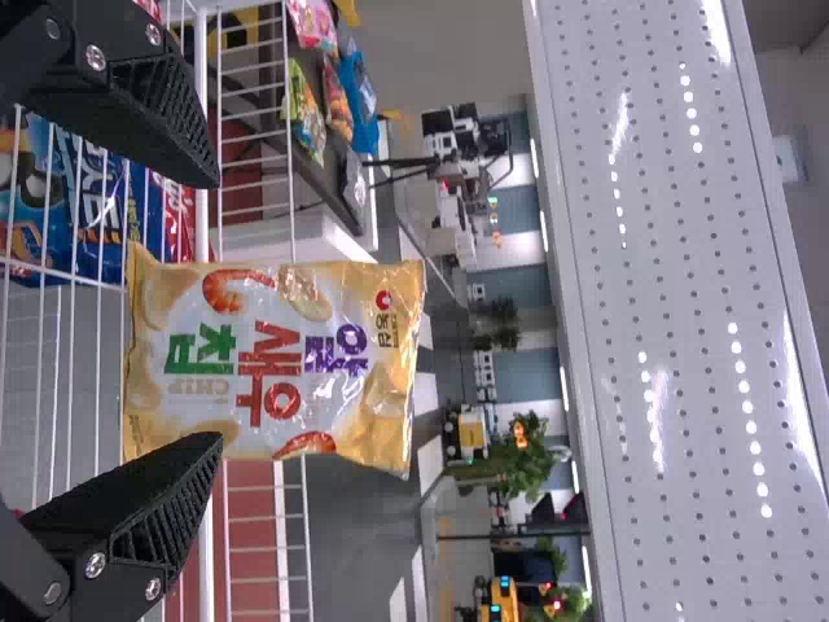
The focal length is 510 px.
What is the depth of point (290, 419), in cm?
37.7
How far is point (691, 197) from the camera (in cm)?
42.2
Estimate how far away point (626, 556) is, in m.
0.385
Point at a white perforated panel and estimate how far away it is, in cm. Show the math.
Pixel: (674, 325)
Edges: (561, 327), (804, 291)
Apparent size = √((804 − 561)² + (327 − 291)²) = 246 px
Physical size ≈ 19.2 cm
Distance = focal length × physical size ÷ apparent size = 510 × 19.2 ÷ 246 = 39.8 cm
